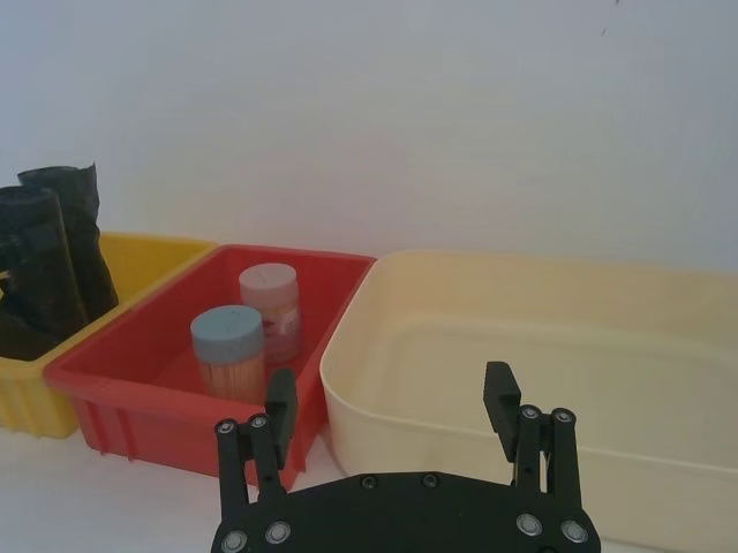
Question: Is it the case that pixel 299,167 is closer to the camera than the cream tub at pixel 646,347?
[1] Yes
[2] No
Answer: [2]

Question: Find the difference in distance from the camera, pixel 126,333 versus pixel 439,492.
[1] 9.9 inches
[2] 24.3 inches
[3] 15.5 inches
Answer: [1]

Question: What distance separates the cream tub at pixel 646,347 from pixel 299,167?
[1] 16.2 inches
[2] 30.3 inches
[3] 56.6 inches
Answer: [1]

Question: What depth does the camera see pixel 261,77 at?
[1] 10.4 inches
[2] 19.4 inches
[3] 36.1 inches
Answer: [2]

